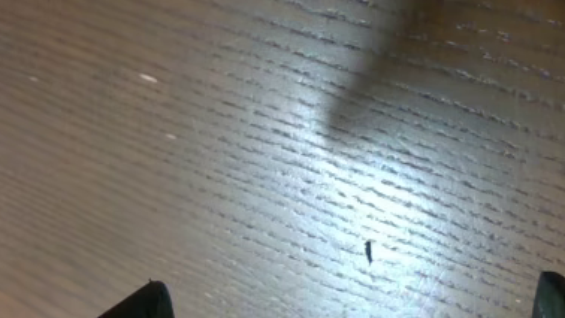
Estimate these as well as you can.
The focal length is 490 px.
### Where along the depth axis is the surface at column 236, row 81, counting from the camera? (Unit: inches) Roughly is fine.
About 5 inches

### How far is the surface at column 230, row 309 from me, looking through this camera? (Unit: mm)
About 168 millimeters

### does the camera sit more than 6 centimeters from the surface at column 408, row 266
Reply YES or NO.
YES

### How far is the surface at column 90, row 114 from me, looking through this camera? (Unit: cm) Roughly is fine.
About 16 centimeters

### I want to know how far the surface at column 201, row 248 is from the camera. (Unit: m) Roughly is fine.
About 0.16 meters

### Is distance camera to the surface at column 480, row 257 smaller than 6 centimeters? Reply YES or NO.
NO

